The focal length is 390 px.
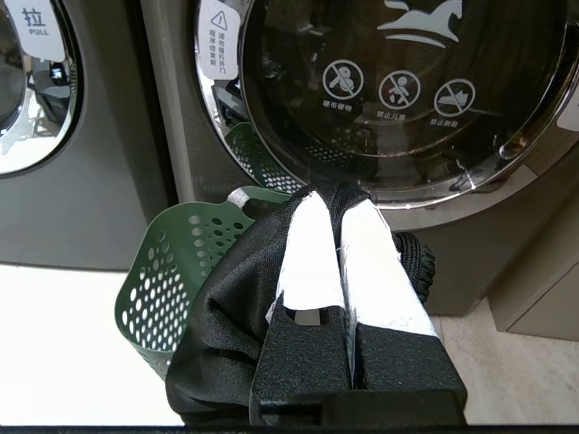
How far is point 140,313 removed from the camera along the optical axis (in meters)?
0.61

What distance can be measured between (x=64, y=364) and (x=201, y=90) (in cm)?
61.8

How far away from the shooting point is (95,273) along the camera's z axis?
0.93 meters

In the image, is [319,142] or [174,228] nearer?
[319,142]

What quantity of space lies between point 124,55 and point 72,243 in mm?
458

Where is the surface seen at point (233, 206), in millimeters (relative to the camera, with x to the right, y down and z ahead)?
(-95, -19, 668)

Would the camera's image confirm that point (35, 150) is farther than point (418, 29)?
Yes

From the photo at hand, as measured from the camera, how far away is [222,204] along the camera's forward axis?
67.1cm

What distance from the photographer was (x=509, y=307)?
84.5 cm

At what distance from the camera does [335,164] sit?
60.0cm

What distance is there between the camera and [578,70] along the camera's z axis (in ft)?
1.50

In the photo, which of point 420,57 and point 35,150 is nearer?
point 420,57

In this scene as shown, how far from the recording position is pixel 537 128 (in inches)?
20.55

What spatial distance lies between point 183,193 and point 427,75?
44.6 centimetres

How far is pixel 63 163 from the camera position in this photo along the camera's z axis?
2.224ft

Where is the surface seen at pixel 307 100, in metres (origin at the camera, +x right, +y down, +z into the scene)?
(0.024, -0.157, 0.528)

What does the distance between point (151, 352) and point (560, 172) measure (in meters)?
0.63

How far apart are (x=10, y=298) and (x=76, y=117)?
0.51 meters

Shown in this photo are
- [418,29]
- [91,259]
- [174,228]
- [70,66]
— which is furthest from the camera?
[91,259]

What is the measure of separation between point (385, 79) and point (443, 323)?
2.049 feet

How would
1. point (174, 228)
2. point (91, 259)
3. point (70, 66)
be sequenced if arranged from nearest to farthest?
1. point (70, 66)
2. point (174, 228)
3. point (91, 259)

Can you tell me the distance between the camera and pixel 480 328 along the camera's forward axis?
886 millimetres

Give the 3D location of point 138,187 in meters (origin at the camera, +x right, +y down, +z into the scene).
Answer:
(-0.273, -0.054, 0.721)
